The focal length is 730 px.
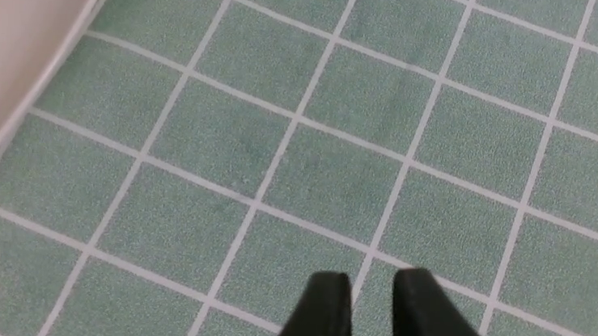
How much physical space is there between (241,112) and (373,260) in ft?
0.265

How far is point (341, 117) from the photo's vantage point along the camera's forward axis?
0.985 feet

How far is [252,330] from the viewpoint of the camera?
0.271 metres

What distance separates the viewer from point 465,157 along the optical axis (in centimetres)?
29.4

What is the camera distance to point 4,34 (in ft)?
1.021

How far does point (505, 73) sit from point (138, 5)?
16.0 centimetres

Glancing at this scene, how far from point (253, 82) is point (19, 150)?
96 mm

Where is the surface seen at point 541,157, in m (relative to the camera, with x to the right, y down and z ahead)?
(0.098, -0.004, 0.293)

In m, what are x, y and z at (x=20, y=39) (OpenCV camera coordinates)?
(-0.115, -0.054, 0.310)

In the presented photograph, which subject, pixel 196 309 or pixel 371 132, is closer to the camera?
pixel 196 309

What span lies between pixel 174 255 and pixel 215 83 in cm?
7.4

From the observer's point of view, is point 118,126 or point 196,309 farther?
point 118,126

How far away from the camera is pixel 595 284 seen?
0.275 meters

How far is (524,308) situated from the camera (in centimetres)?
27.2

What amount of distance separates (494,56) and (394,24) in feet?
0.149

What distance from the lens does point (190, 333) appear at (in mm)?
272

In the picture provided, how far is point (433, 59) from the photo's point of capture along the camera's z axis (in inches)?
12.17

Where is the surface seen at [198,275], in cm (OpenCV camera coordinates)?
(-3.7, 4.0, 27.9)

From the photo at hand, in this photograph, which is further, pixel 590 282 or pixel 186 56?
pixel 186 56

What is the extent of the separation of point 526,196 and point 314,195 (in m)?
0.084

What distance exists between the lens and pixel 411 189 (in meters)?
0.289
